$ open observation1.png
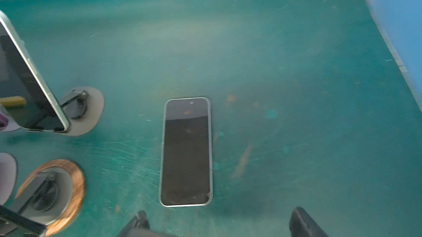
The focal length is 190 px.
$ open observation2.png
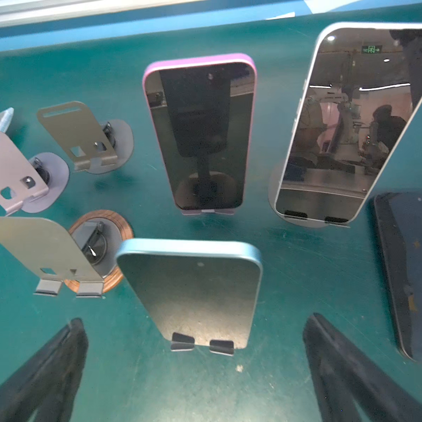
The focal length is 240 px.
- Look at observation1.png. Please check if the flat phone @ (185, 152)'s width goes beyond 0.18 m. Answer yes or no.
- No.
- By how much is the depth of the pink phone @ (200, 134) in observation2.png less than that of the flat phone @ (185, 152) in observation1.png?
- 0.10 m.
